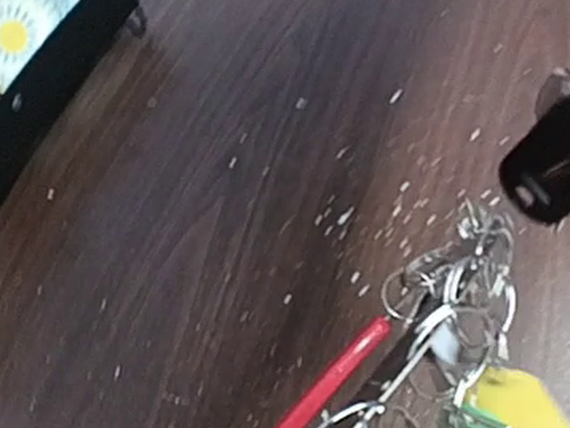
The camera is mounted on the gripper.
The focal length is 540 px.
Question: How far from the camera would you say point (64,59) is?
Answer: 0.399 metres

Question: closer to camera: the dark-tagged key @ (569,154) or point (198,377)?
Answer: the dark-tagged key @ (569,154)

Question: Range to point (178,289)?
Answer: 0.333 metres

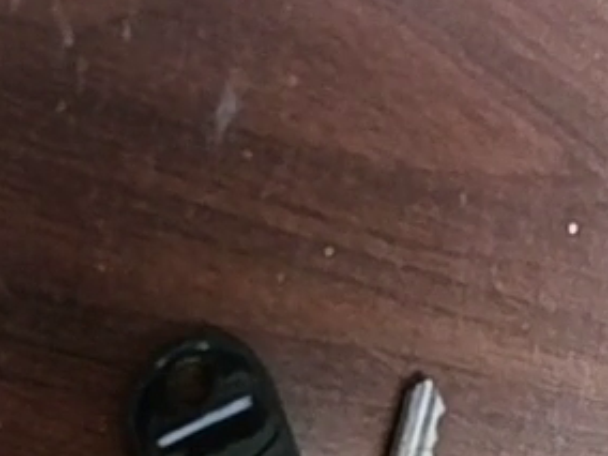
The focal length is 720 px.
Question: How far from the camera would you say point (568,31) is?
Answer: 0.127 metres

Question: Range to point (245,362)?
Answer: 0.099 metres

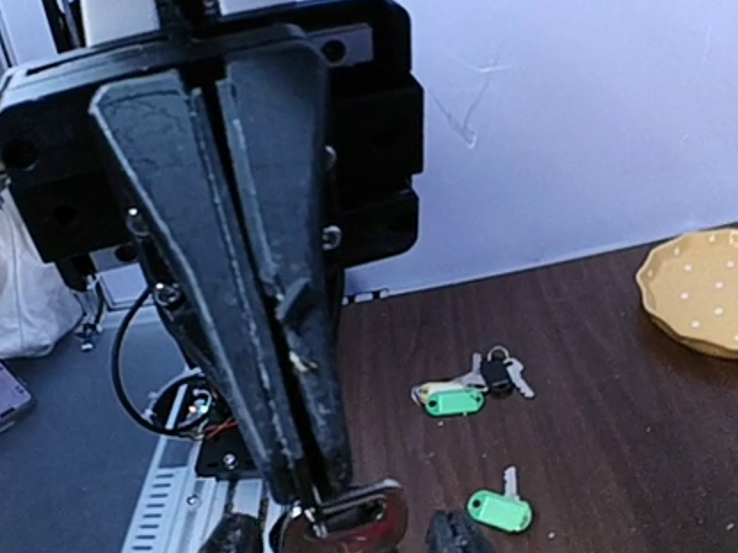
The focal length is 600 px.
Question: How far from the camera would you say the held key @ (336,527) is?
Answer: 0.089 metres

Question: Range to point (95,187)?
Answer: 0.124 metres

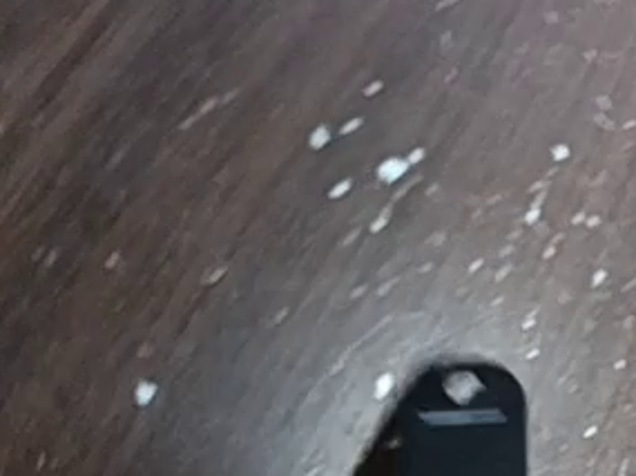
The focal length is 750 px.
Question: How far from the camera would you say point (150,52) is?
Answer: 0.126 metres

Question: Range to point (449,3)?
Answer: 0.156 metres

